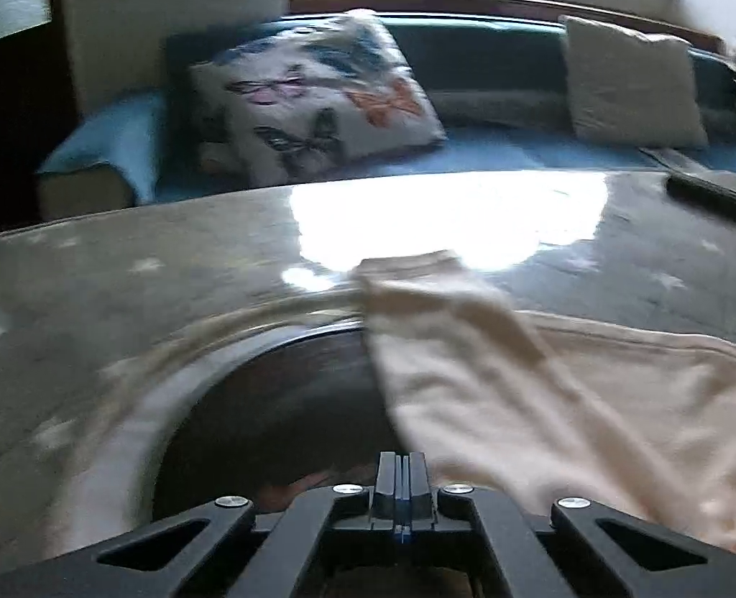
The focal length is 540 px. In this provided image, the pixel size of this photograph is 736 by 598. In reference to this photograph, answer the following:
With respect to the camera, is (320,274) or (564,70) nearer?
(320,274)

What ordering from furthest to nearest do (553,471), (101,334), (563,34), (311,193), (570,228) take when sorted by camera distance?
(563,34)
(311,193)
(570,228)
(101,334)
(553,471)

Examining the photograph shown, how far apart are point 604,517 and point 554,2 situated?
2.561 meters

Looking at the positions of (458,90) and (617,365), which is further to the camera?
(458,90)

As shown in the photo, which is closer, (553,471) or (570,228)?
(553,471)

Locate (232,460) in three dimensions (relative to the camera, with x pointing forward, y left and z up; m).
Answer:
(0.248, 0.067, -0.078)

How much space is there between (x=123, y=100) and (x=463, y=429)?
1555mm

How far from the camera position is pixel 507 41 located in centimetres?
165.5

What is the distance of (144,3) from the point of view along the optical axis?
4.917 ft

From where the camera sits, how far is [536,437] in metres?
0.246

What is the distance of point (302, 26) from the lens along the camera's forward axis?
4.920ft

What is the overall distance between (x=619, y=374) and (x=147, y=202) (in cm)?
112.3

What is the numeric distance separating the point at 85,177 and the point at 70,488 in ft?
3.261

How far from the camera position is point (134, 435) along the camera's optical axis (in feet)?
0.848

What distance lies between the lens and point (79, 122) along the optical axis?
5.680 feet

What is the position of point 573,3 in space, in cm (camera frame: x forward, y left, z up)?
(223.7, -99.0, 150.1)

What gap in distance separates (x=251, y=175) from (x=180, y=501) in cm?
120.0

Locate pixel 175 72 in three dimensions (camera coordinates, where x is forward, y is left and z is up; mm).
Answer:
(1513, 614, 723)

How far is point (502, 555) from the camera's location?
0.074 metres

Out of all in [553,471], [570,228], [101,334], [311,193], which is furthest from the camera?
[311,193]

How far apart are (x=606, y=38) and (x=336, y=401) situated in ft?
6.127

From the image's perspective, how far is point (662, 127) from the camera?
66.12 inches

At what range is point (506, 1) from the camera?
6.436 feet
